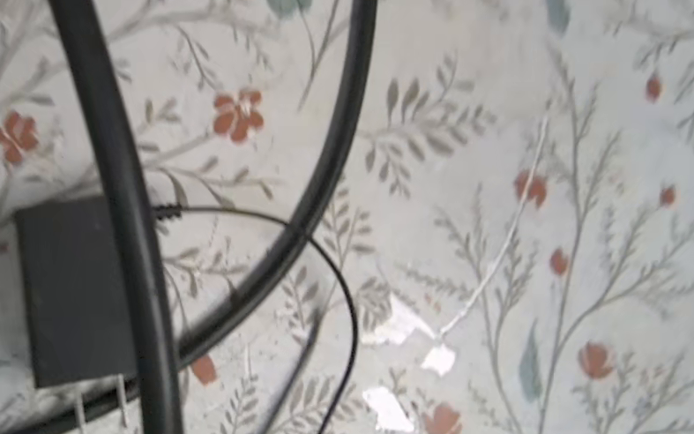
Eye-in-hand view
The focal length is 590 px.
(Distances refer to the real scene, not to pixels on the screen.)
Input: Straight-line distance, the point at (567, 101) to the point at (660, 249)?
Output: 2.2 inches
Input: Straight-line distance, the point at (483, 9) to the point at (649, 58)?
Output: 2.5 inches
Input: Straight-line distance, the point at (436, 286) to the point at (365, 86)?
Output: 2.7 inches
Input: I want to know how far the point at (660, 249) is from the camera.
Output: 9.8 inches
